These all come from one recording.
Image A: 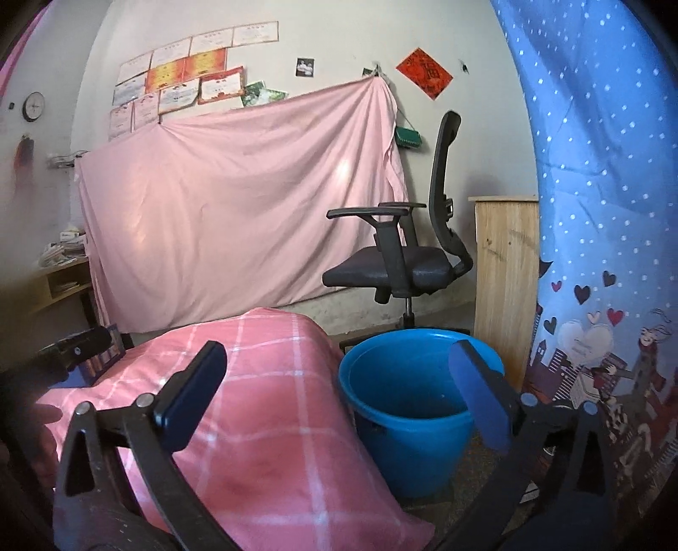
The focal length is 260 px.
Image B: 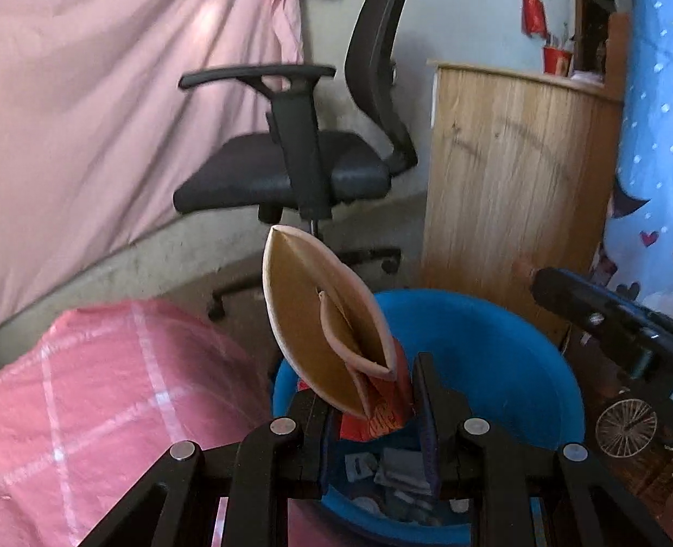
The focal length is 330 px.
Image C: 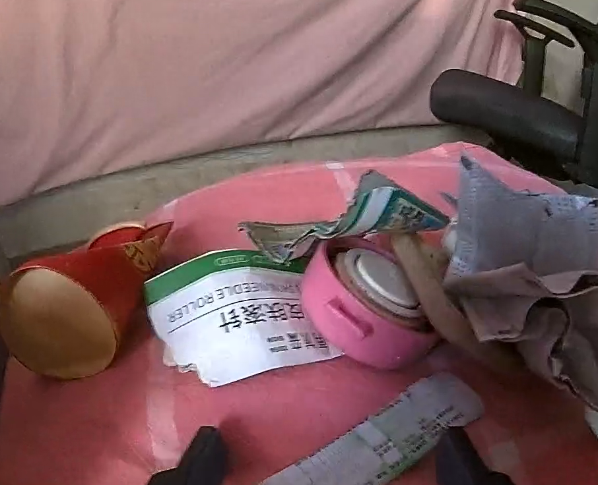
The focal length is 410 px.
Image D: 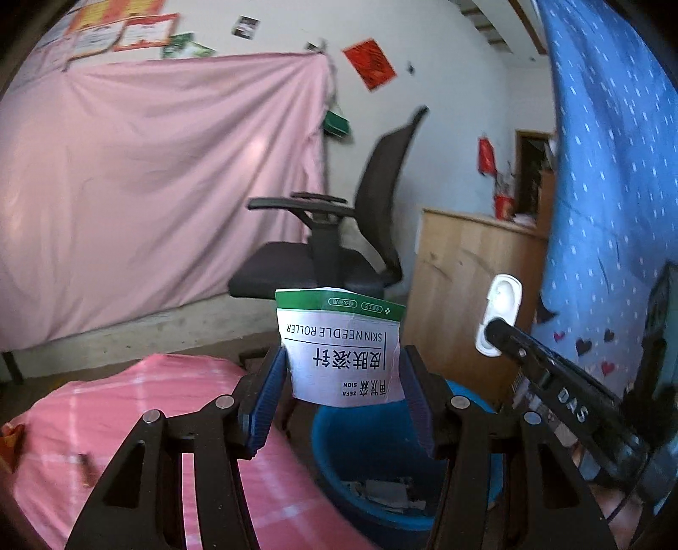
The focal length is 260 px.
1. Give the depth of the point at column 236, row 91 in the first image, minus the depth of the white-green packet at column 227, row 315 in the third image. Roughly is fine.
39 inches
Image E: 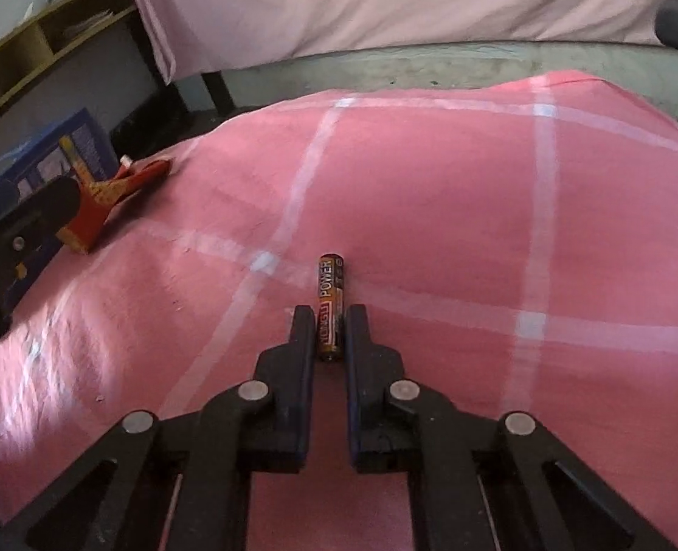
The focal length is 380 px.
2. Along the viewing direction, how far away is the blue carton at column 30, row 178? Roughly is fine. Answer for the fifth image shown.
7 inches
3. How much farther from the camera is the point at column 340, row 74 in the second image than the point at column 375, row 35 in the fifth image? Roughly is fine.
10 inches
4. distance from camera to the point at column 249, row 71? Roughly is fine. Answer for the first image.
44 inches
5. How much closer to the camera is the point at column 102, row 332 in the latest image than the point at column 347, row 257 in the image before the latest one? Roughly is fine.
30 inches
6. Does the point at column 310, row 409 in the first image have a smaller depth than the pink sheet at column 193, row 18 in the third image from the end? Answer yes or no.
yes
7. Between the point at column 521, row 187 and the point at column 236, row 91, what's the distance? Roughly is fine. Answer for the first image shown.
81 inches
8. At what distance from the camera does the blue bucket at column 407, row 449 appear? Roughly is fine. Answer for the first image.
11 inches
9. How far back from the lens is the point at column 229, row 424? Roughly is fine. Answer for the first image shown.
9 inches
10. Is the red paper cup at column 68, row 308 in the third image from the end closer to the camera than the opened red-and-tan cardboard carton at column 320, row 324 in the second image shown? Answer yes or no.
no
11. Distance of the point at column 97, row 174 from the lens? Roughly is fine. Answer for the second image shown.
31 inches
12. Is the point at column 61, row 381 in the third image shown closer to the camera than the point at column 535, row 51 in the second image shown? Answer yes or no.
yes
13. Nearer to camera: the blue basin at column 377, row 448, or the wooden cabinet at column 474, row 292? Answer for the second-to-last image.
the blue basin
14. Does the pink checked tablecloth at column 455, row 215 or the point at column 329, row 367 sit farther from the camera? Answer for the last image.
the pink checked tablecloth at column 455, row 215
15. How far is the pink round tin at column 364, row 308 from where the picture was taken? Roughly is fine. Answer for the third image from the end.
5 inches
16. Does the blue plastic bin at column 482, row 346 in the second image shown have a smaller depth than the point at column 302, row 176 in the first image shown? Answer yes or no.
yes
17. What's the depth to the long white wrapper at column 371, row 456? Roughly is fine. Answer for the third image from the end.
4 inches
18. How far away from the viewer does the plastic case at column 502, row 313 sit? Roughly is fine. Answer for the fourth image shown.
6 inches
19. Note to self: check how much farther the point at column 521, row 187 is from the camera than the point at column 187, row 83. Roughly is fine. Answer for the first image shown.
19 inches
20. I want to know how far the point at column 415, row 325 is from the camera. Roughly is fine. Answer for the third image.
5 inches
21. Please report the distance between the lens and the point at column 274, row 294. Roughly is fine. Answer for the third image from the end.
6 inches
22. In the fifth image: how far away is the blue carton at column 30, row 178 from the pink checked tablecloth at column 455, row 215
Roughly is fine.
11 inches
